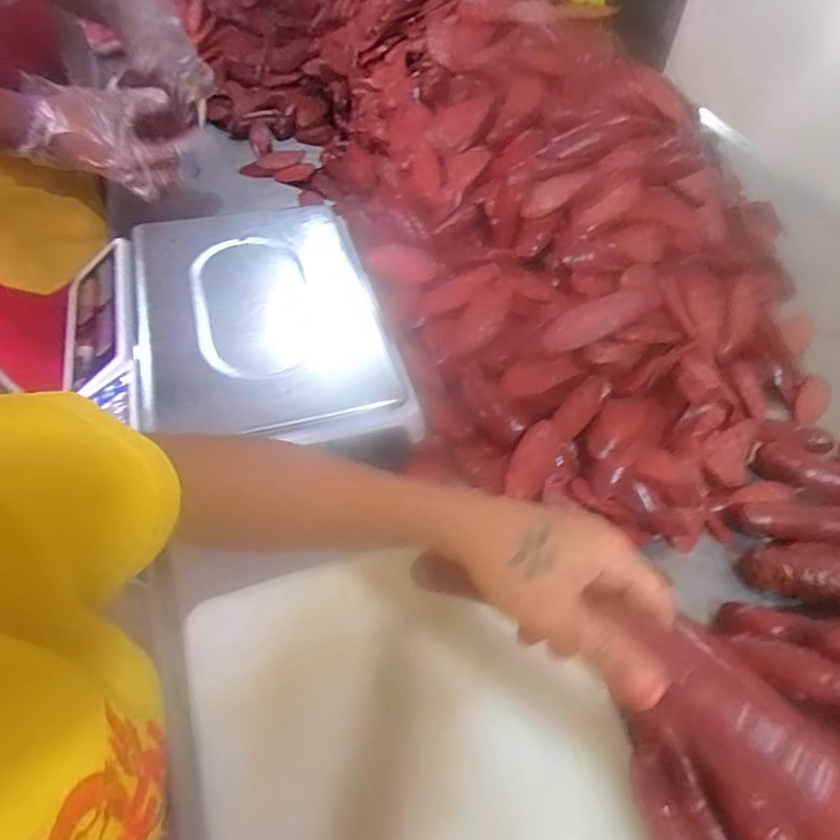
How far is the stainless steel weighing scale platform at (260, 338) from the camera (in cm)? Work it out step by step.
Edge pixels: (139, 401), (419, 402)
Real size ≈ 28.1 cm
Apparent size = √((419 - 139)² + (402 - 401)²) = 280 px
Focal length ≈ 570 px
Depth = focal length × real size / apparent size = 570 × 28.1 / 280 = 57.2 cm
